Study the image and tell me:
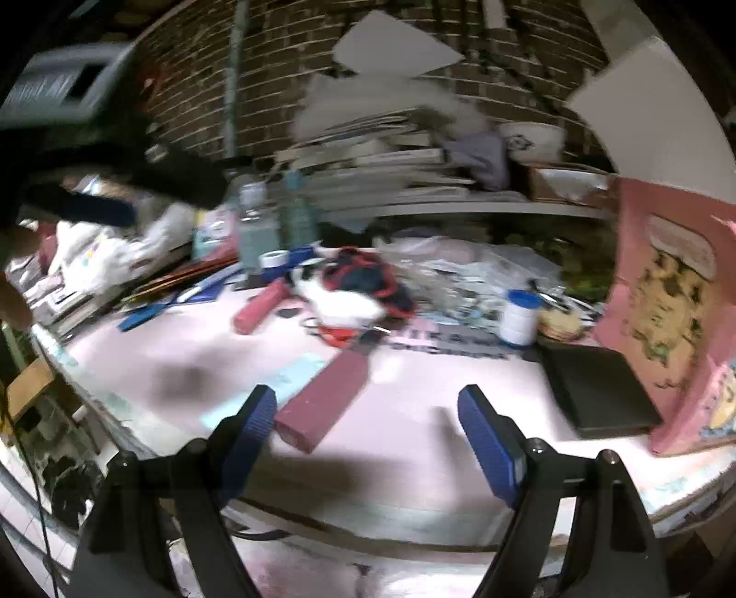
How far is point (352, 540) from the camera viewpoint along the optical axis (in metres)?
0.081

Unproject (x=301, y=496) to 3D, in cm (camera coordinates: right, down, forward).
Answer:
(-2.7, 7.4, 9.4)

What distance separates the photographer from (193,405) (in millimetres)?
133

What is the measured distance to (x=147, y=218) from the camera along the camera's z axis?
0.267 m

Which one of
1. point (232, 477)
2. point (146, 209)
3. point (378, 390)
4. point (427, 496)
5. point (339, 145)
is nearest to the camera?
point (232, 477)

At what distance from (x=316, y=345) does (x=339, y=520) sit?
0.121m

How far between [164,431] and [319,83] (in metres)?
0.684

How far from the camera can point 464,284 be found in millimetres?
288

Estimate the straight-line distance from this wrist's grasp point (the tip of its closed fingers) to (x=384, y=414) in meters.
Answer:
0.018

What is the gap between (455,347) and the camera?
18.5 centimetres

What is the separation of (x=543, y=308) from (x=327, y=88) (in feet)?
1.923

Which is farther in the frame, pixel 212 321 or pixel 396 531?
pixel 212 321

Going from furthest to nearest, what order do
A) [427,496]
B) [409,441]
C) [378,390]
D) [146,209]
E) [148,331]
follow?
[146,209], [148,331], [378,390], [409,441], [427,496]

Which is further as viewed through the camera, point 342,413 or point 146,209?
point 146,209

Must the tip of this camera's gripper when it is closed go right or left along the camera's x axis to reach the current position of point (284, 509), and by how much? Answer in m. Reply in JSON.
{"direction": "left", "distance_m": 0.034}

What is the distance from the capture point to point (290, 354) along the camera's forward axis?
181mm

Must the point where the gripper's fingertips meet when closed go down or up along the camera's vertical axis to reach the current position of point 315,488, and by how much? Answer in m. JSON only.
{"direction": "down", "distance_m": 0.036}

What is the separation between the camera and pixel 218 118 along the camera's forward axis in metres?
0.635

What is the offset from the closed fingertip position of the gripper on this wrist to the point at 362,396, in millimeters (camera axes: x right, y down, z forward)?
(-4, 9, 18)

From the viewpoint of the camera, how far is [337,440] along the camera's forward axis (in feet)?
0.398

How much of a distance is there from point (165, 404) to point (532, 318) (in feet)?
0.796

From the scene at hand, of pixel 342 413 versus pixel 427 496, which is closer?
pixel 427 496

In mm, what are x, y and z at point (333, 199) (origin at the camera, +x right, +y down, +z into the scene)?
(-46, -147, 345)

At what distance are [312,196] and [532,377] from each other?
0.331 metres

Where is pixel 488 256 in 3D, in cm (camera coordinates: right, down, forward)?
(15.0, -6.9, 32.4)

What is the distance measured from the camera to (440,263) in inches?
12.10

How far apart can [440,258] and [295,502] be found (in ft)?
0.927
